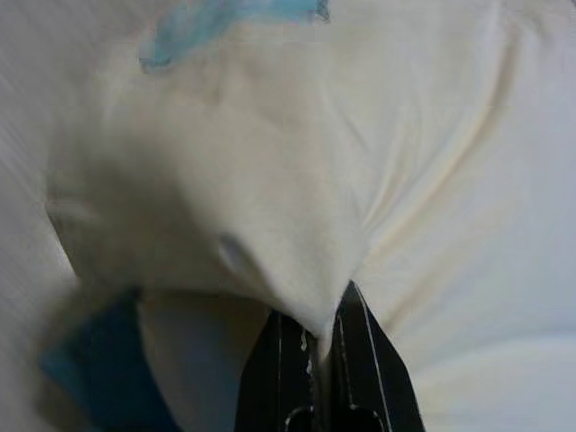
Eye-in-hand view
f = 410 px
From the camera's viewpoint, the farther of the spot at (415,258) and the spot at (228,259) is the spot at (415,258).
Relative to the camera, the spot at (420,286) sits at a depth of 0.11 m.
The depth of the spot at (303,200) is 0.09 m.
Relative to the camera, the spot at (282,312) sits at a depth of 0.08 m.
The distance from the camera to the spot at (491,430) is 0.10 m.
A straight line from the spot at (228,259) to the spot at (491,430) would be 0.08 m long.
The Euclidean distance from the spot at (415,258) to the spot at (303,200) measures 0.05 m.
